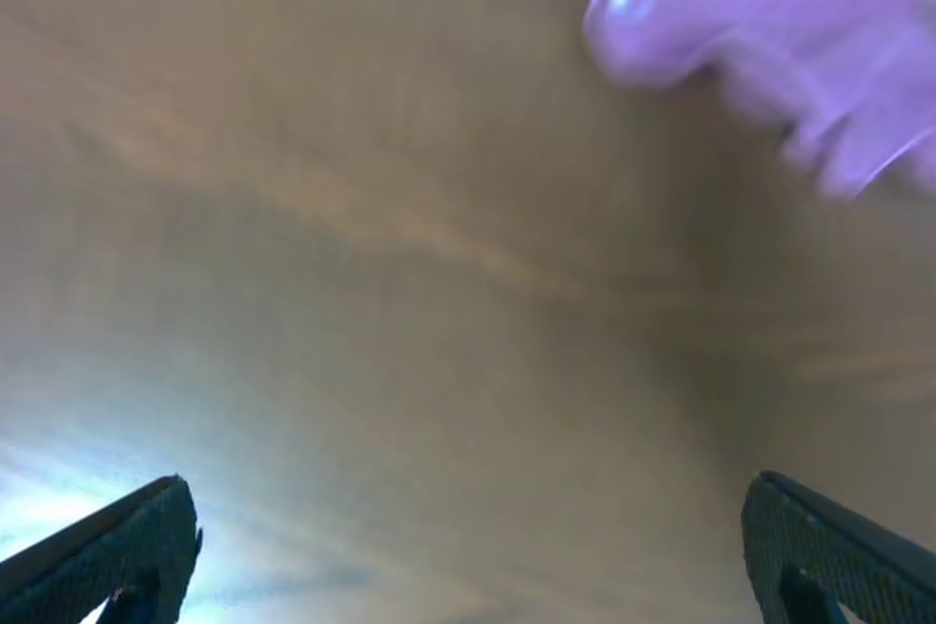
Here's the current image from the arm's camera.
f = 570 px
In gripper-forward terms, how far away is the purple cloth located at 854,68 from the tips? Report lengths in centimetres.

about 32.2 centimetres

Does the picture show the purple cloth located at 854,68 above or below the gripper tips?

above

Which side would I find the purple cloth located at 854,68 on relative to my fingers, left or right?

right

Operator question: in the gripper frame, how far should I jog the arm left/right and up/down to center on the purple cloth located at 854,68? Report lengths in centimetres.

25.1 centimetres to the right and 6.4 centimetres up

